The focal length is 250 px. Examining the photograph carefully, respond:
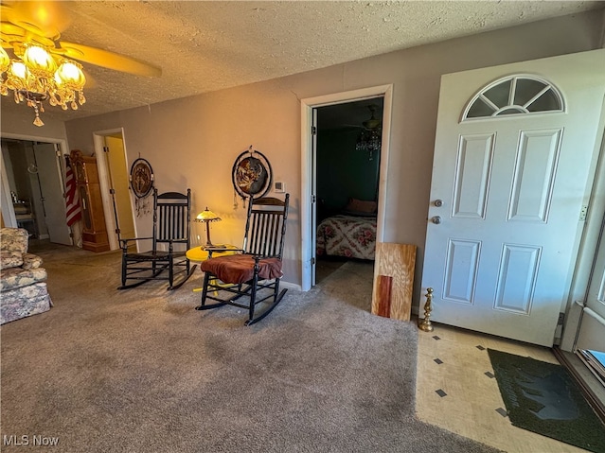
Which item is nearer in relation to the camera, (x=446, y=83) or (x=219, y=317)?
(x=446, y=83)

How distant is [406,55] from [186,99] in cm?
264

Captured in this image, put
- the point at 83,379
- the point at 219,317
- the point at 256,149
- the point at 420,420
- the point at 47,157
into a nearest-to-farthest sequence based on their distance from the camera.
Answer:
the point at 420,420 → the point at 83,379 → the point at 219,317 → the point at 256,149 → the point at 47,157

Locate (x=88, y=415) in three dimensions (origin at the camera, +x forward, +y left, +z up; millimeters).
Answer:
(1334, 1142, -1011)

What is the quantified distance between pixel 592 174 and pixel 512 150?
48cm

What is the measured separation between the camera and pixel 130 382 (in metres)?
1.55

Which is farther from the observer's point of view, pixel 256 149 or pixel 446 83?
pixel 256 149

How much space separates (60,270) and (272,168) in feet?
11.3

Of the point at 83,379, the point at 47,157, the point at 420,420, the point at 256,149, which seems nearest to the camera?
the point at 420,420

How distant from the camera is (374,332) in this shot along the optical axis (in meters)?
2.07

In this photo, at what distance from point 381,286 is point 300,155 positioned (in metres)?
1.54

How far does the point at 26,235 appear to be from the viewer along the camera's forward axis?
8.33ft

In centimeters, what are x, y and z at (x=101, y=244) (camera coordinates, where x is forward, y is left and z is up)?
(442, 355, -32)

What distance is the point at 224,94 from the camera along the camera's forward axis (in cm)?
294

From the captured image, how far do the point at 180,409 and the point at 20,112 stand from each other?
5174mm

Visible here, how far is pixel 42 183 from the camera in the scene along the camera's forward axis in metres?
4.86

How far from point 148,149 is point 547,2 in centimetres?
434

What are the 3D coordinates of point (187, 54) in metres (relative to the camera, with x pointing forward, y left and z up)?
(2.11, 0.97, 1.46)

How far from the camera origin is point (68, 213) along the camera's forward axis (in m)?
4.58

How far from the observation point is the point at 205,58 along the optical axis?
2185 mm

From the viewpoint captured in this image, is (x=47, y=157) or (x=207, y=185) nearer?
(x=207, y=185)

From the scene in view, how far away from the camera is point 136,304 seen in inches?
99.3

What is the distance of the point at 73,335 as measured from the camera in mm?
2024
